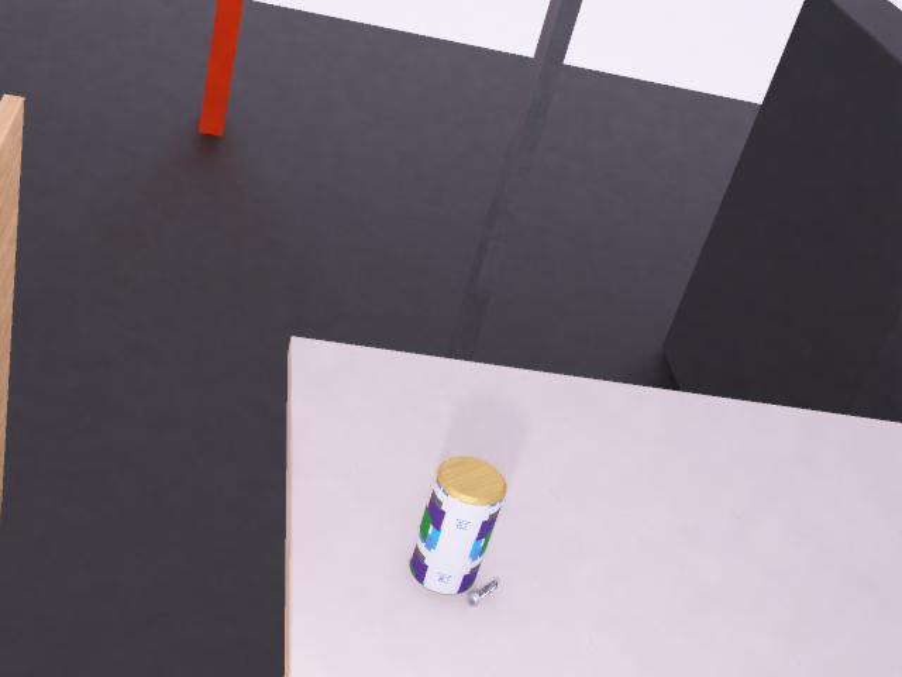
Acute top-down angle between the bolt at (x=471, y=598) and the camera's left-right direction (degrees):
49
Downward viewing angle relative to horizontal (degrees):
32
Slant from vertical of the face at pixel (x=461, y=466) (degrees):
90
